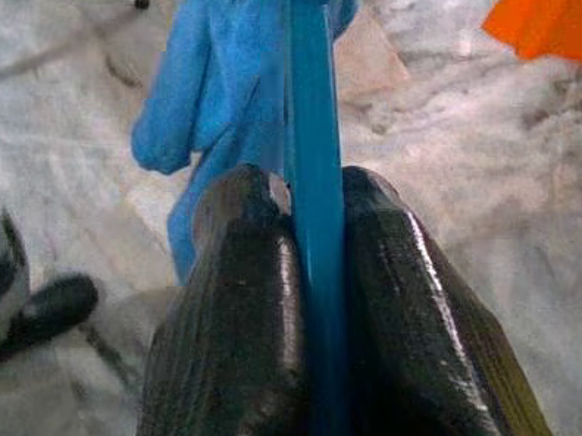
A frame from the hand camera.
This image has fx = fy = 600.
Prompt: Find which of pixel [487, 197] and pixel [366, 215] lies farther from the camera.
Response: Pixel [487, 197] is the farther one.

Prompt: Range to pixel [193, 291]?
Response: Roughly 6.5 cm from the viewpoint.

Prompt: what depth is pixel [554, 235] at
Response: That's 93.7 cm.

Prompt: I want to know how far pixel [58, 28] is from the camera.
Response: It's 96.1 cm away.

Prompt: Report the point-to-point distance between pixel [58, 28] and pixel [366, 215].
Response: approx 102.5 cm

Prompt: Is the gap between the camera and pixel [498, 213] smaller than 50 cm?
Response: no

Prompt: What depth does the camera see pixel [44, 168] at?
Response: I'd estimate 85.8 cm.

